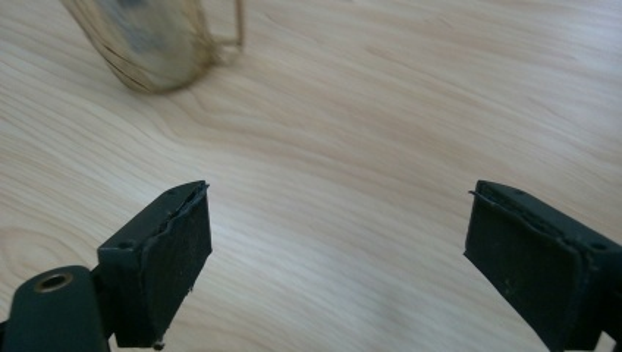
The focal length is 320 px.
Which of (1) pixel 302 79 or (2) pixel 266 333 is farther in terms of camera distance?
(1) pixel 302 79

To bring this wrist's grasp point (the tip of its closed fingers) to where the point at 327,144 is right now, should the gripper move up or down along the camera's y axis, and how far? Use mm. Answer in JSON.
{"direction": "up", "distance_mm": 25}

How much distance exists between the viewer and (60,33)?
25.3 cm

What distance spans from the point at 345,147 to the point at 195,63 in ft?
0.39

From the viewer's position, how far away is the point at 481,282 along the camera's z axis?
151 millimetres

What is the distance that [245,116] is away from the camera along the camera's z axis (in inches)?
8.08

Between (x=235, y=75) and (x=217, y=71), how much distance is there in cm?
1.4

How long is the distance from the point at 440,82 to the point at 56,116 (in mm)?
259

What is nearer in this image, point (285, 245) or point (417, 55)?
point (285, 245)

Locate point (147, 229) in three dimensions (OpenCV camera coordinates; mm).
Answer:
(-35, 12, 69)

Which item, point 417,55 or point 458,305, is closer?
point 458,305

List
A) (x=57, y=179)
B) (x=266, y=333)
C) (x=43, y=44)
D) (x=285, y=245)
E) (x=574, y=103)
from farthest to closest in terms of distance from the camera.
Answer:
1. (x=43, y=44)
2. (x=574, y=103)
3. (x=57, y=179)
4. (x=285, y=245)
5. (x=266, y=333)

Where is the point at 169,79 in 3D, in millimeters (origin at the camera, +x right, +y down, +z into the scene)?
(-97, -66, 218)

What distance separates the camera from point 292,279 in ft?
0.50

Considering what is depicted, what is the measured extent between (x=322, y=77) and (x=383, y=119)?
55 mm

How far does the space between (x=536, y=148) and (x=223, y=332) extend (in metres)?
0.20

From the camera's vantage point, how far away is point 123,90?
21.8cm

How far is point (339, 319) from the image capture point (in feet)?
0.47

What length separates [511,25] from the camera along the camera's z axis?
253 mm

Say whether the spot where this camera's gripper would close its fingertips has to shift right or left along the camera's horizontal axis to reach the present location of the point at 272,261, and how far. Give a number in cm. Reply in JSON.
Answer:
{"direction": "left", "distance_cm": 2.8}

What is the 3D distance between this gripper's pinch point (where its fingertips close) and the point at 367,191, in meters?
0.07

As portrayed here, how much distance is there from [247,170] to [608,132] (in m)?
0.22

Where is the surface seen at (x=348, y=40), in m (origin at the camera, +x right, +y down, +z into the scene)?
(0.029, -0.104, 0.244)

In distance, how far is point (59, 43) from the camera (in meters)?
0.25

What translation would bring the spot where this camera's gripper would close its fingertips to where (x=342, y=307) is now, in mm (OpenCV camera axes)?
(6, 54, 33)

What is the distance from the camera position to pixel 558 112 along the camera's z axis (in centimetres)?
20.5

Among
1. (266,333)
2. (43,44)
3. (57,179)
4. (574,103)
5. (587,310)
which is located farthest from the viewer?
(43,44)
